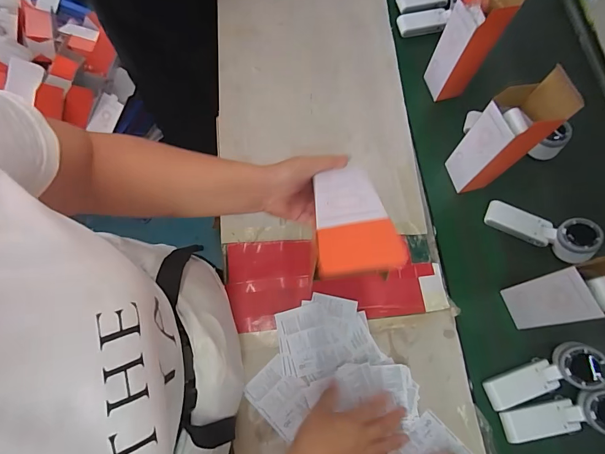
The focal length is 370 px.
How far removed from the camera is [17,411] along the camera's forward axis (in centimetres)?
16.6

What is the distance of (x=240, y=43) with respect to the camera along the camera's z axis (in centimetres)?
72.7

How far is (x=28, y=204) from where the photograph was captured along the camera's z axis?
8.10 inches

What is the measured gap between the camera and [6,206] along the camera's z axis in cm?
19.4

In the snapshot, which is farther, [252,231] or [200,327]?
[252,231]

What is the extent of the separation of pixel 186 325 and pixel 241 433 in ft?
0.755

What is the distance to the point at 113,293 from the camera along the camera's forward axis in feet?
0.707

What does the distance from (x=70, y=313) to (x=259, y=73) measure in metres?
0.640

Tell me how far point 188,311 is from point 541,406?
0.506m

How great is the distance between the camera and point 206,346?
37.1 centimetres

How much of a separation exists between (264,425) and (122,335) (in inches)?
14.40

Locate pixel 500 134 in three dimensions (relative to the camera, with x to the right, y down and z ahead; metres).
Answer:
(0.279, -0.130, 0.518)

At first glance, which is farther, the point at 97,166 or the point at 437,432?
the point at 437,432

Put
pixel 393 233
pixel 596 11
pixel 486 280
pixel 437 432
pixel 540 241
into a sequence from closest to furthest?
pixel 393 233, pixel 437 432, pixel 540 241, pixel 486 280, pixel 596 11

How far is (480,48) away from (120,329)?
2.071ft

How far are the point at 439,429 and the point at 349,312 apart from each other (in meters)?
0.198

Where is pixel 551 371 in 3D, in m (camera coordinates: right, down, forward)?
(0.359, 0.208, 0.531)

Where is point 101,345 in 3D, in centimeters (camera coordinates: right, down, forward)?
(-11.0, 6.5, 20.1)

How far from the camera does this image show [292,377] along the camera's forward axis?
1.730 ft

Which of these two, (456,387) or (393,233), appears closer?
(393,233)

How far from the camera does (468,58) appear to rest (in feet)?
1.981

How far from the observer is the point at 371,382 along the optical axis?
1.696 ft

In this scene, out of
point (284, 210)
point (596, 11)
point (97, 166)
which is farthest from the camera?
point (596, 11)
